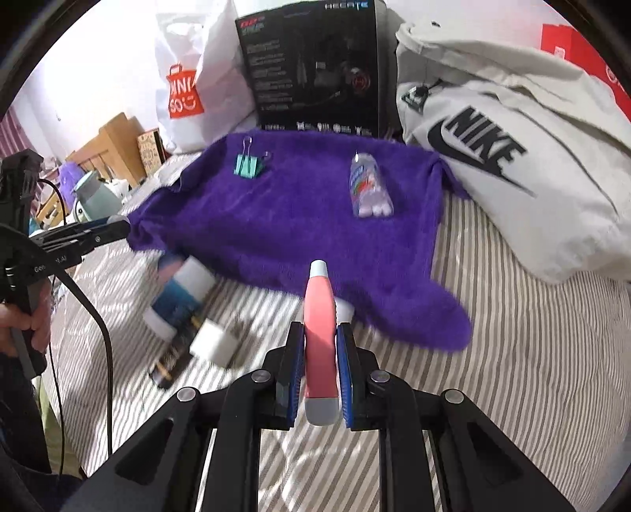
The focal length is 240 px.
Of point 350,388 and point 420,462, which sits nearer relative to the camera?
point 420,462

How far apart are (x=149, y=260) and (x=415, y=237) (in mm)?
302

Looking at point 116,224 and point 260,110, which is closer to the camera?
point 116,224

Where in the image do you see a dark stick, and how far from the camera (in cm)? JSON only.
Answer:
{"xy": [170, 364], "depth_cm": 16.3}

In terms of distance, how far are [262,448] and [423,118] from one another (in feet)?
1.175

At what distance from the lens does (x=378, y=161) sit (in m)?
0.265

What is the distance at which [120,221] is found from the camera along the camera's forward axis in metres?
0.169

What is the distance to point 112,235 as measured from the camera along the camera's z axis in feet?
0.547

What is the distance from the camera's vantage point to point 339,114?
0.998ft

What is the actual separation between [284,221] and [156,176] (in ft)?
1.140

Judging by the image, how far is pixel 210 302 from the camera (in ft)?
0.669

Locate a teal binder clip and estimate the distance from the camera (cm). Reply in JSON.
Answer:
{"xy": [249, 164], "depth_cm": 28.9}

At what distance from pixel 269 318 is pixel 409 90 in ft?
1.014

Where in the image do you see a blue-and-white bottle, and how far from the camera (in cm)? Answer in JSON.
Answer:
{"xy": [180, 294], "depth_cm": 18.0}

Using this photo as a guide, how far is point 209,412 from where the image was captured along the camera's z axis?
0.203 ft

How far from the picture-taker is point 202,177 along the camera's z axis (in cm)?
30.3

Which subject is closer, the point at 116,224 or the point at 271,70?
the point at 116,224

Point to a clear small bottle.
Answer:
(369,189)

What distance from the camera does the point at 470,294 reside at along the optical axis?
0.580ft

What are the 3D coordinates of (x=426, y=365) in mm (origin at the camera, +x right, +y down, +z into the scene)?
(75, 70, 152)

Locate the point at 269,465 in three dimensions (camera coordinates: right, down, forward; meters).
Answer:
(-0.035, 0.136, 0.123)

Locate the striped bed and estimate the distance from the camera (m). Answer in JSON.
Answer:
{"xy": [513, 355], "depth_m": 0.141}

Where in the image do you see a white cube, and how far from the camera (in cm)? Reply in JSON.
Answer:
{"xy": [213, 343], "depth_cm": 15.6}
